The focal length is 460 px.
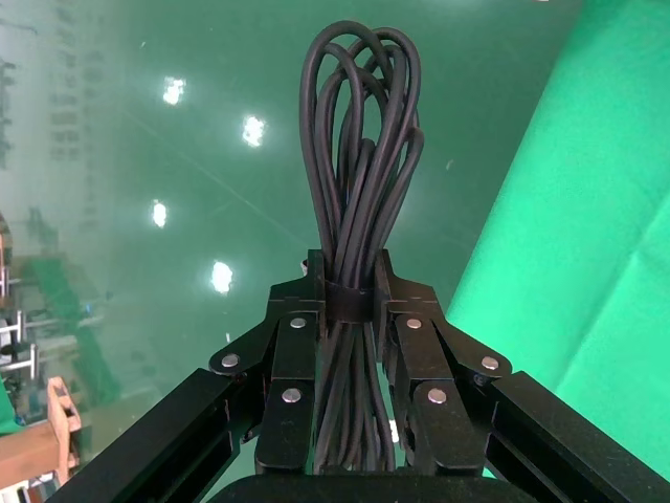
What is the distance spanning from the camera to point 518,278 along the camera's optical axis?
0.35 m

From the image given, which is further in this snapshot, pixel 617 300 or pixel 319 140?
pixel 617 300

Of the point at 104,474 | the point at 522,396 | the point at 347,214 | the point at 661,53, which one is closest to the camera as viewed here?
the point at 104,474

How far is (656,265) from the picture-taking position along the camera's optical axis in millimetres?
288

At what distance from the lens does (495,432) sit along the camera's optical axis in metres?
0.10

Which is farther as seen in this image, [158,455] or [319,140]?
[319,140]

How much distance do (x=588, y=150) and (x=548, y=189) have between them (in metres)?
0.04

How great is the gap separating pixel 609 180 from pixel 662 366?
0.12m

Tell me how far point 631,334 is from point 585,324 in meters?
0.03

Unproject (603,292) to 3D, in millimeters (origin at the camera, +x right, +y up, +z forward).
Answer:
(181, -28, 310)

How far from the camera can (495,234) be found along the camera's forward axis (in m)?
0.36

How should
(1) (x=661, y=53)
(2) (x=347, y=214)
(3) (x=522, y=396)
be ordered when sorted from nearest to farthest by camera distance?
(3) (x=522, y=396) → (2) (x=347, y=214) → (1) (x=661, y=53)

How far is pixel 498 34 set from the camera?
378 millimetres

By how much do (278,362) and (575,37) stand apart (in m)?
0.32

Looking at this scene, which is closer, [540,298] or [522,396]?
[522,396]

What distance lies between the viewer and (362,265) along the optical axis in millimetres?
154

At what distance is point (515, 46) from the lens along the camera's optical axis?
14.51 inches

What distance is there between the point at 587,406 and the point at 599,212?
5.41 inches

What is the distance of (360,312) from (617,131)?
0.803ft

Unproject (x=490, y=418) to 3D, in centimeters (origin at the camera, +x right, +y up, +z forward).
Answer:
(3.5, -3.8, 10.3)

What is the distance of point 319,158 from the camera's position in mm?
154

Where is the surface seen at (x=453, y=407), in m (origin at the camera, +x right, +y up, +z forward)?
(0.024, -0.031, 0.091)

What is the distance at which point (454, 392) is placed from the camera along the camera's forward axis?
9.6 cm
